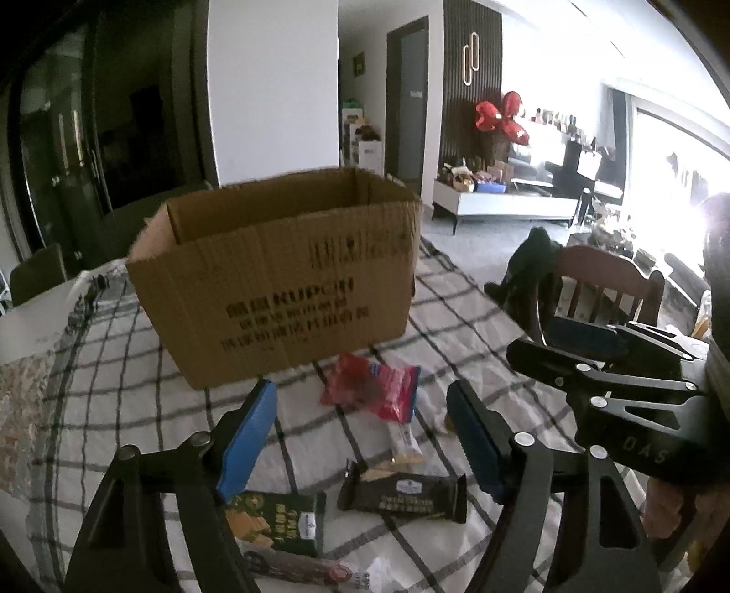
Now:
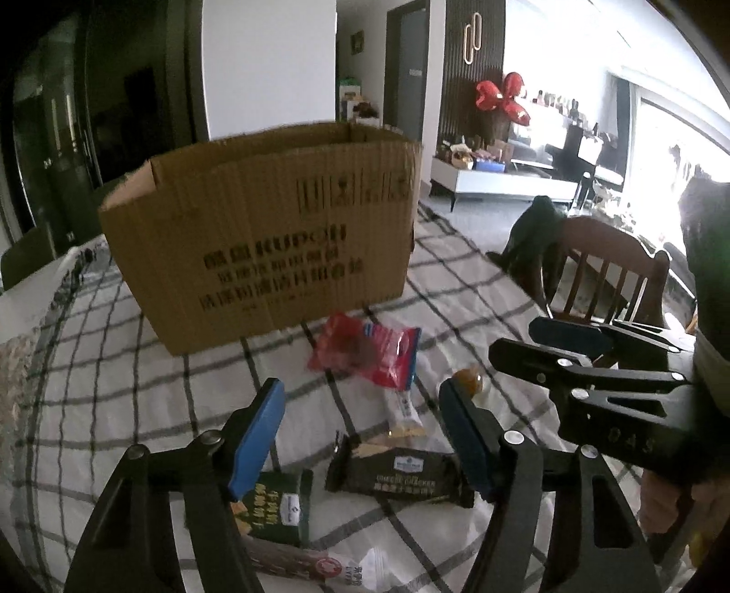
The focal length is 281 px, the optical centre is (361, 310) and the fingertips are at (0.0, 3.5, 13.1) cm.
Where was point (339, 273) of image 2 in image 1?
[347, 319]
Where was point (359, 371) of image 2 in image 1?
[365, 406]
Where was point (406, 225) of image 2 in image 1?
[407, 275]
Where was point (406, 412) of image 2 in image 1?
[407, 441]
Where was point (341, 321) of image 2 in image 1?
[349, 361]
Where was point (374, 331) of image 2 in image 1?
[379, 371]
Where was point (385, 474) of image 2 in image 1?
[389, 495]
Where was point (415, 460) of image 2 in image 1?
[415, 483]
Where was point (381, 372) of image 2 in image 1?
[385, 407]
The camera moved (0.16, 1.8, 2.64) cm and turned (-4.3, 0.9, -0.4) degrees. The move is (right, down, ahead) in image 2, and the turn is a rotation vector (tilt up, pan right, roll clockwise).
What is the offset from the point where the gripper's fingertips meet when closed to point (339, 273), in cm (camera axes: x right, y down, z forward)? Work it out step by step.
Match in image 1: (347, 319)
Lens distortion: small
With the camera's turn undone = (347, 319) rotated by (4.3, -0.9, 0.4) degrees = (343, 298)
Disparity in y = 298 - 273 = 25 px
Pixels from centre = 298 - 310 = -12 px
Depth = (focal length · move down - pixels from centre · move ahead) / disparity = (281 · 1.8 - (-12) · 2.64) / 25 = (505.8 - (-31.68)) / 25 = 537.48 / 25 = 21.5 cm
Right of the camera = (x - centre x) · depth / focal length = (339 - 361) · 21.5 / 281 = -1.7 cm
Down from the camera = (y - centre y) · depth / focal length = (273 - 310) · 21.5 / 281 = -2.8 cm
From the fingertips = (right, down, depth) - fingertips = (-1.7, -2.8, 21.5) - (0.0, 3.5, 13.1) = (-1.7, -6.3, 8.4) cm
Between the fingers? no
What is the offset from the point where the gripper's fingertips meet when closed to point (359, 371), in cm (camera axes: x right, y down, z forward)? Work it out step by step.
Match in image 1: (365, 406)
Lens distortion: too large to triangulate
Estimated depth ≈ 20.6 cm
Right of the camera = (x - centre x) · depth / focal length = (359 - 361) · 20.6 / 281 = -0.1 cm
Down from the camera = (y - centre y) · depth / focal length = (371 - 310) · 20.6 / 281 = 4.5 cm
From the fingertips = (right, down, depth) - fingertips = (-0.1, 4.5, 20.6) - (0.0, 3.5, 13.1) = (-0.1, 1.0, 7.5) cm
Between the fingers? no
